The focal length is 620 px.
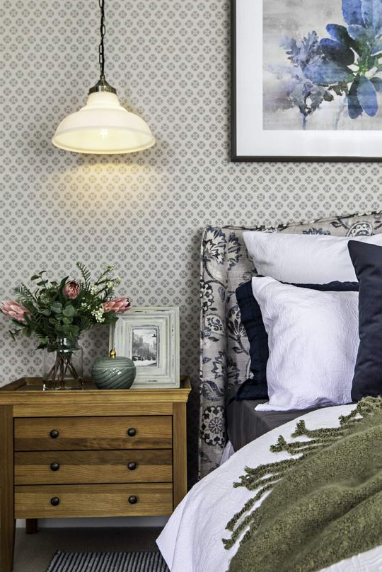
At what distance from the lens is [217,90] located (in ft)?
8.50

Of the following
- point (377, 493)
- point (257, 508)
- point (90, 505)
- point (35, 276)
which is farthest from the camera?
point (35, 276)

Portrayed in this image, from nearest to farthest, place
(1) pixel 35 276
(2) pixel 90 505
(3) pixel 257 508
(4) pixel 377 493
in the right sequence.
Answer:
1. (4) pixel 377 493
2. (3) pixel 257 508
3. (2) pixel 90 505
4. (1) pixel 35 276

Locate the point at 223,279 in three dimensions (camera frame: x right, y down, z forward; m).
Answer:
(0.13, -0.03, 2.47)

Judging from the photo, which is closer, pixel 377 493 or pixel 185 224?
pixel 377 493

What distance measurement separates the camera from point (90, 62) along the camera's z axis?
2.59 m

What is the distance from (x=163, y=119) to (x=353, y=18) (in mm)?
897

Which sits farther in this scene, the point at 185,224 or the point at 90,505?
the point at 185,224

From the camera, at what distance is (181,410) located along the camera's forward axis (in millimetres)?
2161

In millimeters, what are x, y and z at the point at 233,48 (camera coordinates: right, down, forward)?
(177, -983, 2550)

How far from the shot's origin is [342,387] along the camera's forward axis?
184 cm

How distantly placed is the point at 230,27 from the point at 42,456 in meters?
1.84

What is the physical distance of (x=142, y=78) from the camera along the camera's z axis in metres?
2.59

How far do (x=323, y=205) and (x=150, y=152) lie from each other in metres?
0.76

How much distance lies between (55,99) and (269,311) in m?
1.33

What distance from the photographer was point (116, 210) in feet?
8.57

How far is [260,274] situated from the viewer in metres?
2.38

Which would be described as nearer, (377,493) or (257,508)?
(377,493)

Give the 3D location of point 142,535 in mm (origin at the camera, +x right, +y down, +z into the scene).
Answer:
(-191, 990, 2497)

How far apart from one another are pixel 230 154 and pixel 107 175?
0.52 metres

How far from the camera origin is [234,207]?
260cm

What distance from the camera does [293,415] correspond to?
1.79 metres

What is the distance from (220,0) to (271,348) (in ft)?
4.99
